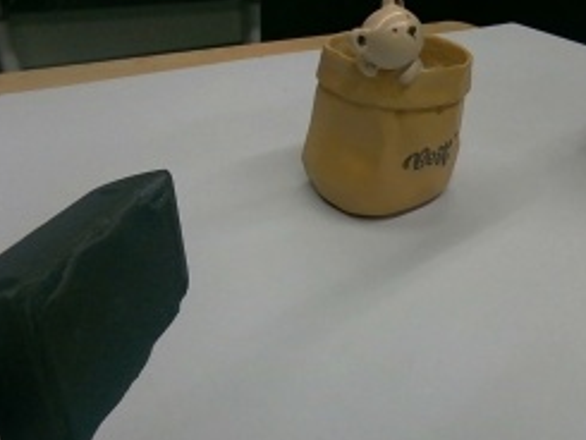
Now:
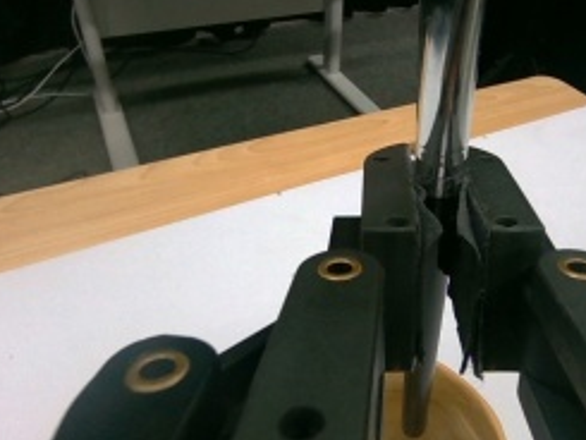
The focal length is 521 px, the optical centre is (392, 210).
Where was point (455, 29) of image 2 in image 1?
moved
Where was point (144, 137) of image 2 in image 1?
hidden
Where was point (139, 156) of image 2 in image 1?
hidden
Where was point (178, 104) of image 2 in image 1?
hidden
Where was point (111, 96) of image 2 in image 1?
hidden
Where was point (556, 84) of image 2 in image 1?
[456, 24]
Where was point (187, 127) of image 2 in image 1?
hidden
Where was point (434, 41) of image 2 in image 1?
moved
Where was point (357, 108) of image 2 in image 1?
hidden
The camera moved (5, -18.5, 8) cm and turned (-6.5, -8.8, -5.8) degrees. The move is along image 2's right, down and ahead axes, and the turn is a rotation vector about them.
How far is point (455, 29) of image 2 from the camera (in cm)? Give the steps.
In image 1: it moved, so can't triangulate
Depth ≈ 8.4 cm
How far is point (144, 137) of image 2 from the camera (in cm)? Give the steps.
In image 1: hidden, so can't triangulate
Depth ≈ 149.4 cm
